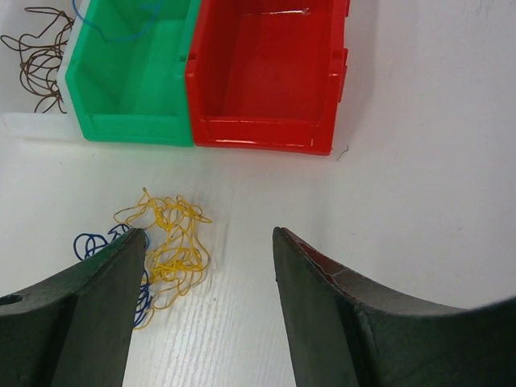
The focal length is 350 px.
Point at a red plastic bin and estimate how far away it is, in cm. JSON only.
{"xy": [268, 56], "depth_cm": 35.7}
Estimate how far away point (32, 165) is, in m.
0.41
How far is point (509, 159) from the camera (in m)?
0.27
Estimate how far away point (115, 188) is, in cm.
36.5
